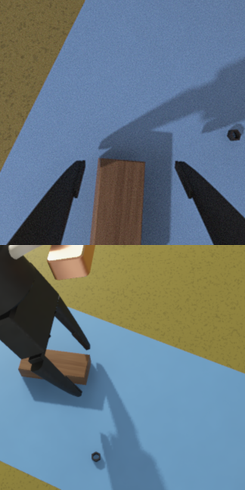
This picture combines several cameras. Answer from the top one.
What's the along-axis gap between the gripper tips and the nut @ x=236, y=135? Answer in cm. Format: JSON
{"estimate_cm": 4.2}

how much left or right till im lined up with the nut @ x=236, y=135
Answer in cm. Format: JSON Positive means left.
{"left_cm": -9.7}

